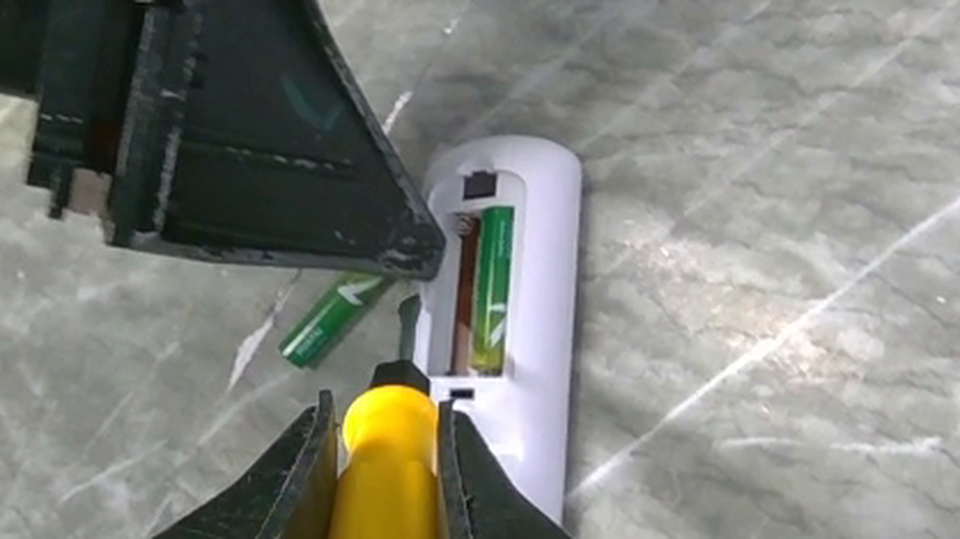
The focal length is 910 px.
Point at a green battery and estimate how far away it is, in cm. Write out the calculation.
Position in the image: (497, 230)
Endpoints: (485, 375), (497, 208)
Apparent span = sqrt((497 - 485)^2 + (375 - 208)^2) = 167 px
Actual span ≈ 4.5 cm
Distance from the camera = focal length * actual span / apparent span = 910 * 4.5 / 167 = 24.5 cm
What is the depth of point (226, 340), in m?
0.297
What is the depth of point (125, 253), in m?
0.331
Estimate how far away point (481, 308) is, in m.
0.233
